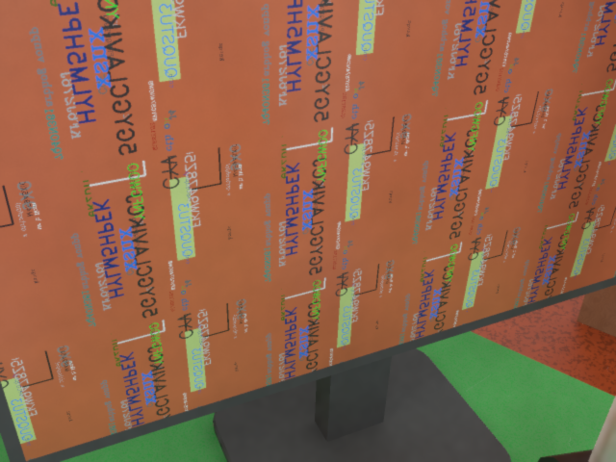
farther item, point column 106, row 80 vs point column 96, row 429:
point column 96, row 429
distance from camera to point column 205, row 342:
45.1 cm
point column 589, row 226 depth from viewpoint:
56.2 cm
